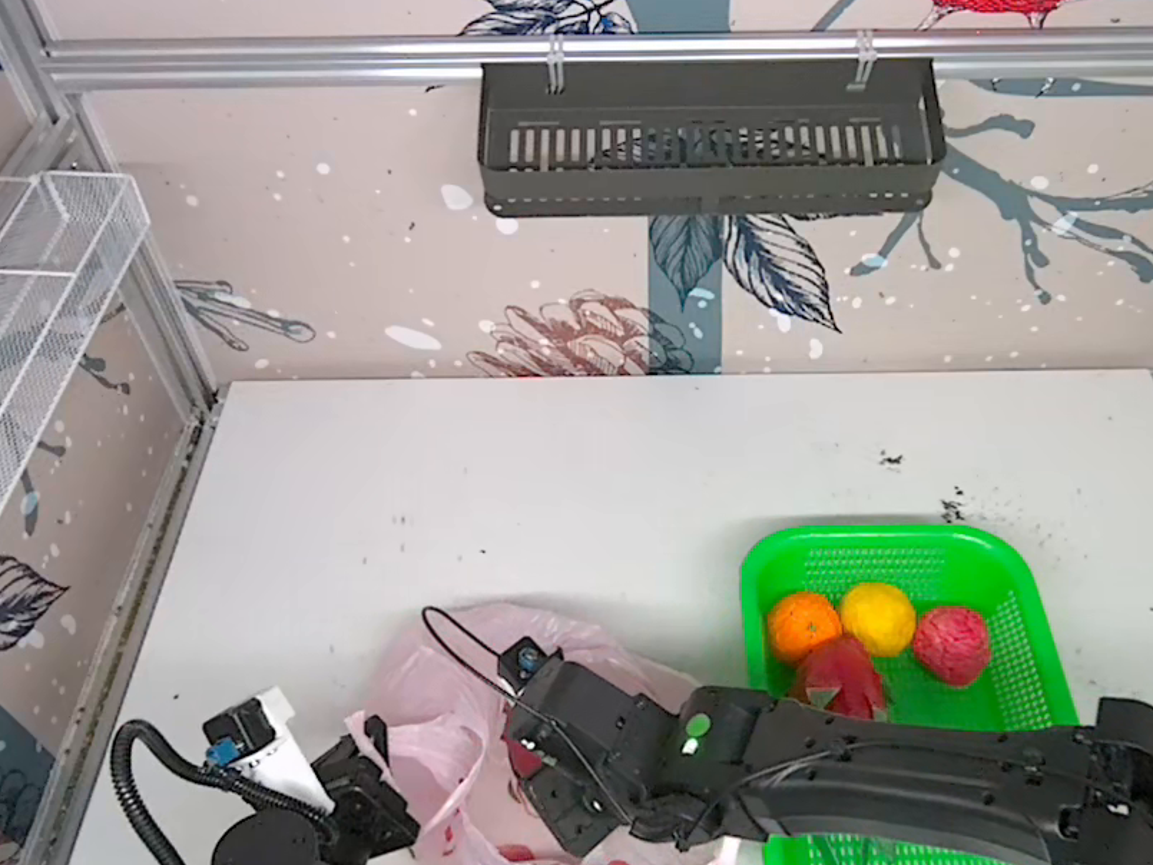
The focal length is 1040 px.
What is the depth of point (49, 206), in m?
0.937
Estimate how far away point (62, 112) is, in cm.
98.1
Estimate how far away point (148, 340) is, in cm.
120.1
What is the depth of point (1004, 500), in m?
1.137
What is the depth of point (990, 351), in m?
1.276
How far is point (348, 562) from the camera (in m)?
1.098
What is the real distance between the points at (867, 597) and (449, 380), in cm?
59.3
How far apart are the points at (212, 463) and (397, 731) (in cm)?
54.4
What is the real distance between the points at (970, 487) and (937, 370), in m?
0.200
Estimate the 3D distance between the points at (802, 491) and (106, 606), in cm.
76.1
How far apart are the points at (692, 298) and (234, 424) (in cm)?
56.8
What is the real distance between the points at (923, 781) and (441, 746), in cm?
40.5
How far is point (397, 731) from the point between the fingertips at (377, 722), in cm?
1.7
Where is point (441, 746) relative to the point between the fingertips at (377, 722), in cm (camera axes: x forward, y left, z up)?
0.8, -4.7, -2.0
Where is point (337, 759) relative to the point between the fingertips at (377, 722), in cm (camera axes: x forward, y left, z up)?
-7.7, 0.8, -0.7
